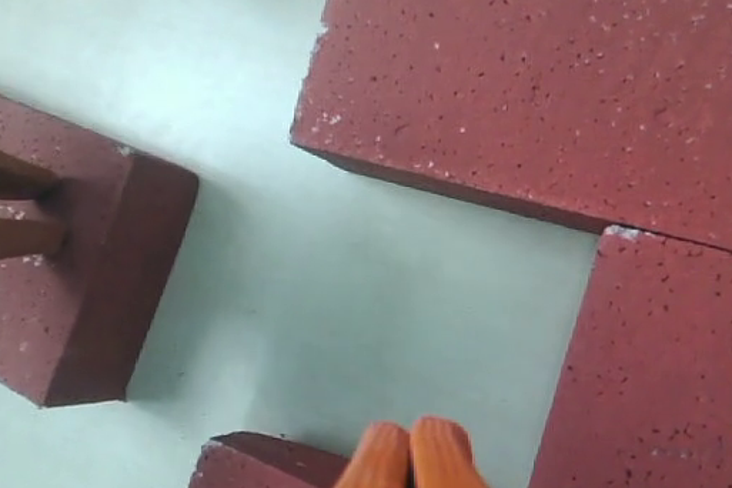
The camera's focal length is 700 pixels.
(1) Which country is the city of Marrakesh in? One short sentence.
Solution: Marrakesh is in Morocco.
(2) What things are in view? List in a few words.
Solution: Red bricks, orange fingertips, pale surface
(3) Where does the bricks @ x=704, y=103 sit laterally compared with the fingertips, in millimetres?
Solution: 92 to the right
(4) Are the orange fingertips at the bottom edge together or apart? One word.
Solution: Together
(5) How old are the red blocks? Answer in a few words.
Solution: Can't tell from the photo
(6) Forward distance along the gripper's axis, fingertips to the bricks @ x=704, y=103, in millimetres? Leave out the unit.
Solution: 124
